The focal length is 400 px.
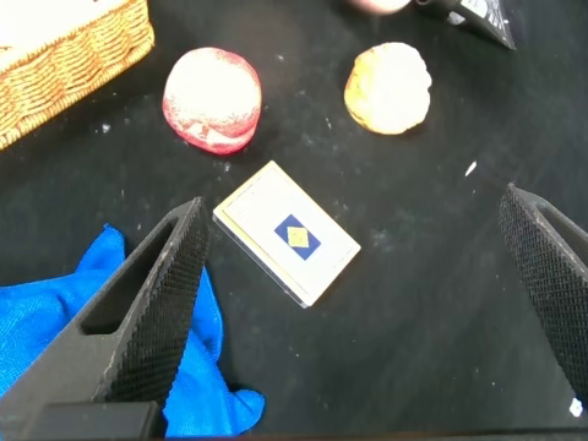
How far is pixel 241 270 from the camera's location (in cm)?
29.2

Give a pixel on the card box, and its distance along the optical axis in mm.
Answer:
(289,233), 292 mm

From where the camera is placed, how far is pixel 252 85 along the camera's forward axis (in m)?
0.280

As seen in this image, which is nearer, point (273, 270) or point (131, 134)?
point (273, 270)

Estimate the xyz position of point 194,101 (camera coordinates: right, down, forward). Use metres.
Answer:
(-0.066, -0.079, 0.267)

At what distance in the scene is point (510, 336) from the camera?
329 mm

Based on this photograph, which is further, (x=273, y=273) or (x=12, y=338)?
(x=273, y=273)

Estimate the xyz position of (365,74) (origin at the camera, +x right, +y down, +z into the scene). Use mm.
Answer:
(61, -124, 332)

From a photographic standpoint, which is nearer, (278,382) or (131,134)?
(278,382)

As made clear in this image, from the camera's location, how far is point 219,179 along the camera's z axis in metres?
0.310

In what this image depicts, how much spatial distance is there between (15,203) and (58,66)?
0.094 m

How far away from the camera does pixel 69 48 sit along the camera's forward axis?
0.848ft

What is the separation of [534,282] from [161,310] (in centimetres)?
9.3

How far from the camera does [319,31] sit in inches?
14.97

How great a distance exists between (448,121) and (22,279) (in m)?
0.375

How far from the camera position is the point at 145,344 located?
80mm

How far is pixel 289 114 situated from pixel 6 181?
210mm

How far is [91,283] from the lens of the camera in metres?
0.228
